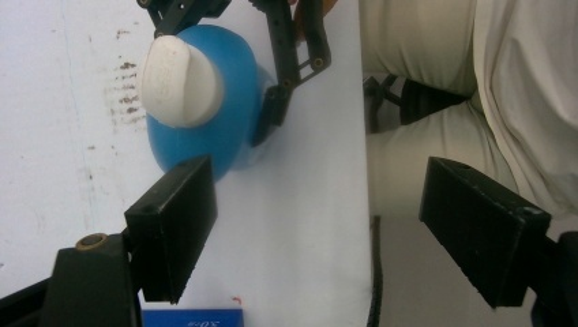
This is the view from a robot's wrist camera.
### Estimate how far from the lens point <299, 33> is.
0.174 m

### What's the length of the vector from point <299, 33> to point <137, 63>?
0.206 m

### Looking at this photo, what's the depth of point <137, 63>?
0.300 m

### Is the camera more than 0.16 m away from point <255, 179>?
yes

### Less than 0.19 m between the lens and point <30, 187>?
no

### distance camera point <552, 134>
0.362 m

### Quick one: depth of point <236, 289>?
0.319 m

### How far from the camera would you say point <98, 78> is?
0.305 m

